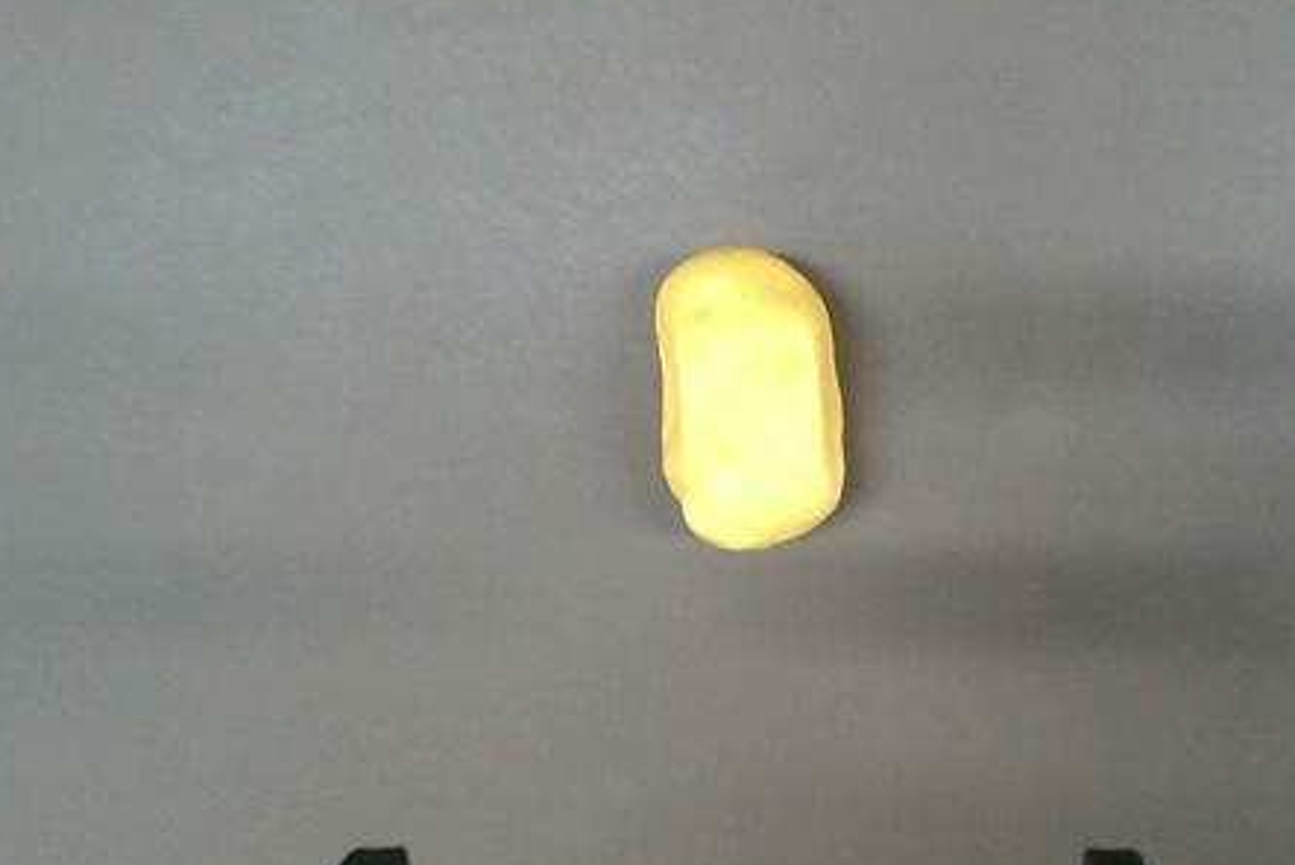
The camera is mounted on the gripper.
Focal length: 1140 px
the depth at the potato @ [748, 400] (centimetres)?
31.5 cm.
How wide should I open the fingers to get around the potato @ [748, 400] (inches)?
2.1 in.
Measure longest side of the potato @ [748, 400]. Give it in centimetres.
8.7 cm.
